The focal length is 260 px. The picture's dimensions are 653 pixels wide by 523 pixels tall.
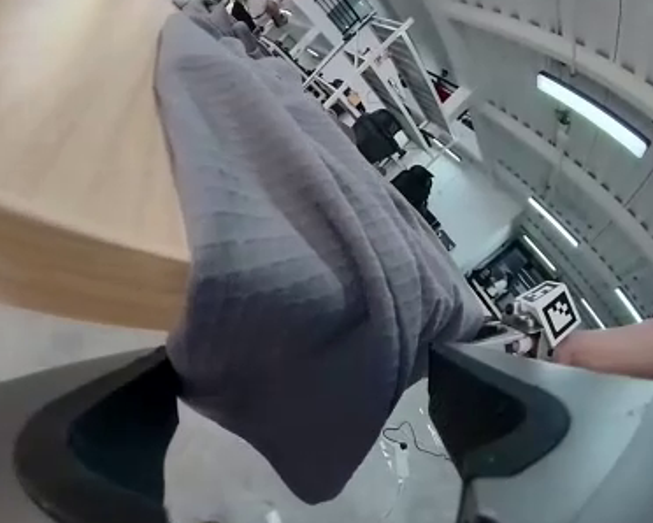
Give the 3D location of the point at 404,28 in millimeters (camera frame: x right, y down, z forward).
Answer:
(763, -2082, 1831)

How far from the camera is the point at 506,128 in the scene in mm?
3378

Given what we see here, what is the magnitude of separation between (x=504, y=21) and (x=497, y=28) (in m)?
0.106

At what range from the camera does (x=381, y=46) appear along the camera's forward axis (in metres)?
1.912

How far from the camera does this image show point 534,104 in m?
2.611

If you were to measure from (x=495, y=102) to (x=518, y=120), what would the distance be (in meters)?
0.457

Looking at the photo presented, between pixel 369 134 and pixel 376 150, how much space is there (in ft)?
0.628

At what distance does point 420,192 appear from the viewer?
2828mm

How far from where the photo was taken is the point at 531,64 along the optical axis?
2.052m

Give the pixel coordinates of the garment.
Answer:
[290,251]

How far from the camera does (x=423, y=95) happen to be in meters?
2.826

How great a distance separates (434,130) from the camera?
143.92 inches

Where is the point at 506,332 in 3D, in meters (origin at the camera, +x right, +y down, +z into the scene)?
(0.262, 0.110, 0.354)

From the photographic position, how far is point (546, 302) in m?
0.321
